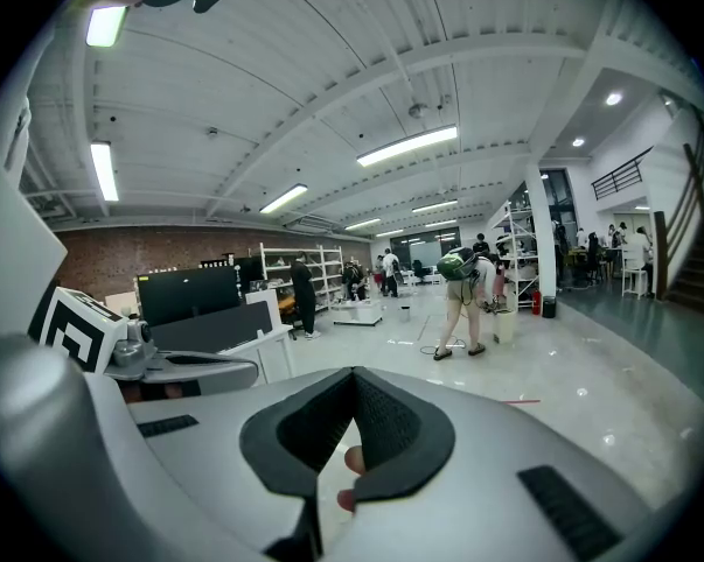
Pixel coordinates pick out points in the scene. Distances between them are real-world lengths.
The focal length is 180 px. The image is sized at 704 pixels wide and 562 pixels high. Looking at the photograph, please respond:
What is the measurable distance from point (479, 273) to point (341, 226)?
4210 mm

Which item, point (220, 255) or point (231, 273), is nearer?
point (231, 273)

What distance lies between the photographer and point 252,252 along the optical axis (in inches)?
155.34

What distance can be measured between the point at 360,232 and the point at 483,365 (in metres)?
4.57

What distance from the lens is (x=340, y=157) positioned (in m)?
2.40

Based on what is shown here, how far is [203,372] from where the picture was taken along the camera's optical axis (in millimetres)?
103

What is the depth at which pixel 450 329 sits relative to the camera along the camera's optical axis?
172.7 cm

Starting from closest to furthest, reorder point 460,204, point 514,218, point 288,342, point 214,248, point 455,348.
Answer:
1. point 288,342
2. point 455,348
3. point 514,218
4. point 214,248
5. point 460,204

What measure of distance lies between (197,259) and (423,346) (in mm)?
4469

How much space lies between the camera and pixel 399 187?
3.70m

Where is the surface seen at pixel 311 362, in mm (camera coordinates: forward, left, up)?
(2225, 552, -1093)

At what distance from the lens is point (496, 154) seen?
1974 mm

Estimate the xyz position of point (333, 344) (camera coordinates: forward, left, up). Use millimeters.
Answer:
(2738, 302, -1024)

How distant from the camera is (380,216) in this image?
4.94m

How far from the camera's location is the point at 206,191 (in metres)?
2.39

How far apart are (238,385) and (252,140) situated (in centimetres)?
261.1

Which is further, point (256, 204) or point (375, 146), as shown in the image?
point (256, 204)

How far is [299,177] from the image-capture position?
9.134ft

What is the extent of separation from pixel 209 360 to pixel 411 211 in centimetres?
528.1

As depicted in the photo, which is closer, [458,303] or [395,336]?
[458,303]

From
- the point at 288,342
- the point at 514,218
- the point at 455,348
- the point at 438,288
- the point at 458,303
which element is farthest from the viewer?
the point at 438,288

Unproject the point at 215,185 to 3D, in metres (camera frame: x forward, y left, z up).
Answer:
(2.327, 2.299, 1.599)

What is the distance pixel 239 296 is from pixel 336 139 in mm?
2220
